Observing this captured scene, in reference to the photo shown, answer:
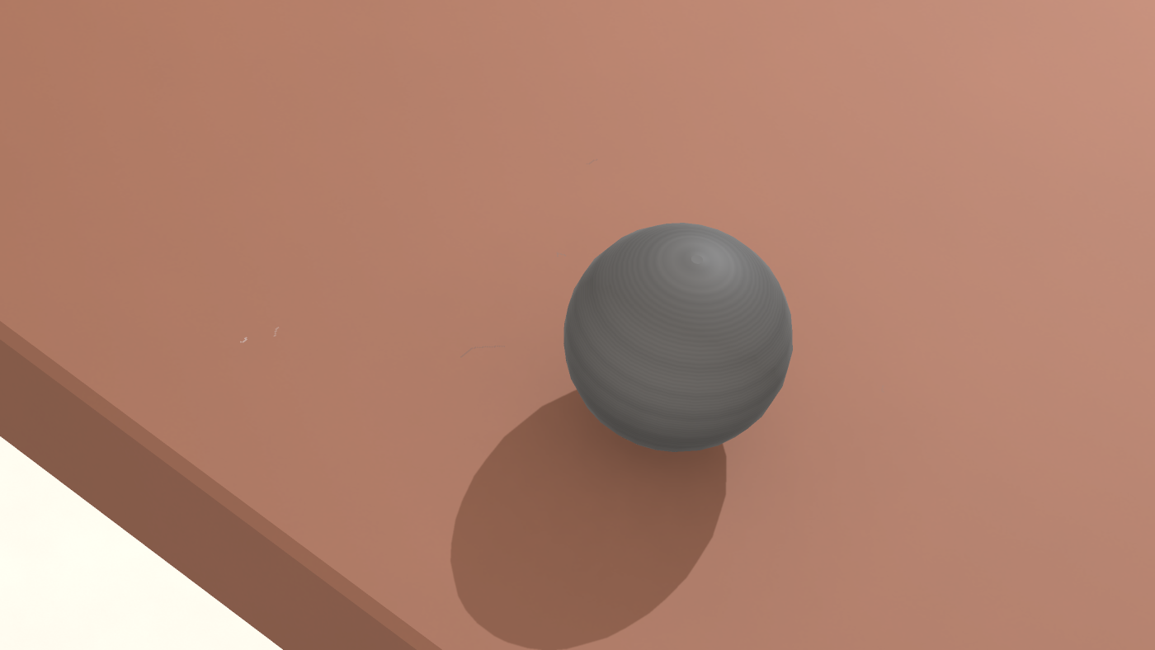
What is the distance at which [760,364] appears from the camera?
0.92m

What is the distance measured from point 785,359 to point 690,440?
0.02 metres

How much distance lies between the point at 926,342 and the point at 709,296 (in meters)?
0.07

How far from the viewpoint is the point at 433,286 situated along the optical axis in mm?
960

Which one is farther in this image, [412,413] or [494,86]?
[494,86]

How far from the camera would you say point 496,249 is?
0.97 metres

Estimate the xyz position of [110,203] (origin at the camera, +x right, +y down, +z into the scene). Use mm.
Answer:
(-90, -23, 962)

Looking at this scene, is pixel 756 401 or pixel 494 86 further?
pixel 494 86

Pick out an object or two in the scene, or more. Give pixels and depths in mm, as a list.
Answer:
- ball (678, 337): 910 mm

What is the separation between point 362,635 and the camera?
91.1 cm

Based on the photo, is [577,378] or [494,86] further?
[494,86]

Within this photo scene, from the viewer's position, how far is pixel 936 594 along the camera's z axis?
0.93 metres

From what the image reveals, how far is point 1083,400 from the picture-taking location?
0.96m

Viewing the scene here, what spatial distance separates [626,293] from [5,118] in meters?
0.14

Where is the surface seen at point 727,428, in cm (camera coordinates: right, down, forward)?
(2.8, 1.9, 92.1)

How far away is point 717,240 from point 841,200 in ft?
0.25

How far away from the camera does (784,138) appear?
1.00m

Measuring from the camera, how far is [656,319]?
910 millimetres
